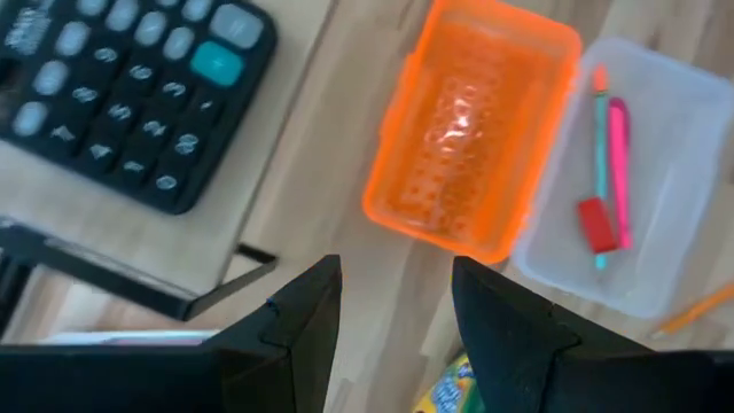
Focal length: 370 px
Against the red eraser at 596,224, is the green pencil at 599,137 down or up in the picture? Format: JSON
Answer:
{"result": "up"}
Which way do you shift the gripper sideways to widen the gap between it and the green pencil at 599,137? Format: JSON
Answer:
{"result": "left"}
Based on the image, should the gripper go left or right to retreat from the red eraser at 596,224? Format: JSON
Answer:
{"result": "left"}
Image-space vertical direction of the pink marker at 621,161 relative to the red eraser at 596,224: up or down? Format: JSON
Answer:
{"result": "up"}
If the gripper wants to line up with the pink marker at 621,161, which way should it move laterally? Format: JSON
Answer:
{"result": "right"}
